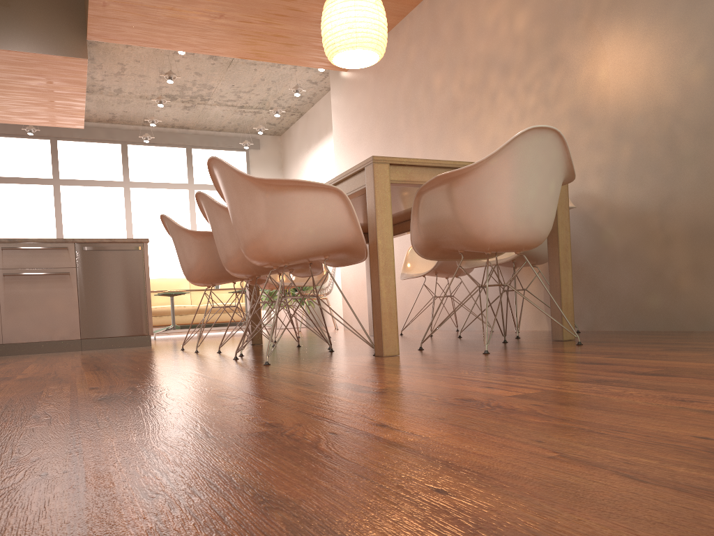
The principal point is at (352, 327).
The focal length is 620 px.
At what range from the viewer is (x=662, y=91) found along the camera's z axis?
3199 mm

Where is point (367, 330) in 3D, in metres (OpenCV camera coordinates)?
(0.16, 0.03, 6.27)

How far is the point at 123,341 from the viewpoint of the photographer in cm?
507

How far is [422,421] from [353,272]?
19.2 ft

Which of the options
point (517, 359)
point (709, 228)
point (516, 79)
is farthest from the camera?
point (516, 79)

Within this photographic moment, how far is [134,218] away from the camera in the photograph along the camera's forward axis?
9934 millimetres

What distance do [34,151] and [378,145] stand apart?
20.0 ft

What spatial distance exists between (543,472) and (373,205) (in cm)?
194

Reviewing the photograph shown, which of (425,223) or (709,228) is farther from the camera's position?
(709,228)

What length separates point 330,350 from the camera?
9.99ft

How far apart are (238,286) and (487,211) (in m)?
7.32

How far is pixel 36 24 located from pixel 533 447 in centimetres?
621

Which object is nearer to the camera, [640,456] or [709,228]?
[640,456]

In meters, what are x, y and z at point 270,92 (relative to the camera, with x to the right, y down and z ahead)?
(-1.17, -3.37, 8.81)

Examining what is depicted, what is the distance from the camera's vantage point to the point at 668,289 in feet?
10.6

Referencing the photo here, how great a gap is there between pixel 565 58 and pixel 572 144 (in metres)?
0.54

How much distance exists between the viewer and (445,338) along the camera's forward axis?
3.79 metres

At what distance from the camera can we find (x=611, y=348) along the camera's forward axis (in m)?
2.30

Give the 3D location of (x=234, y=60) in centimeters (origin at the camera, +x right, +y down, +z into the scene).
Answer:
(-146, -332, 765)

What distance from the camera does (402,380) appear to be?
1635 mm

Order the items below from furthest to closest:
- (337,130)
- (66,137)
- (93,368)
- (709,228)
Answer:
(66,137) → (337,130) → (709,228) → (93,368)

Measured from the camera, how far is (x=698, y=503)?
544mm
